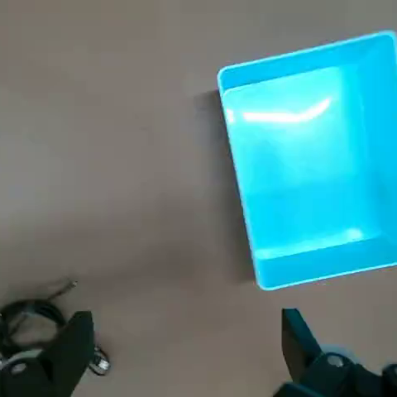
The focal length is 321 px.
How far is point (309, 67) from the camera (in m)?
0.497
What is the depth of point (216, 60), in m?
0.519
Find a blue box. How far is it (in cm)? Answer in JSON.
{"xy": [324, 157], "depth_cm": 53.9}
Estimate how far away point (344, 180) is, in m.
0.544
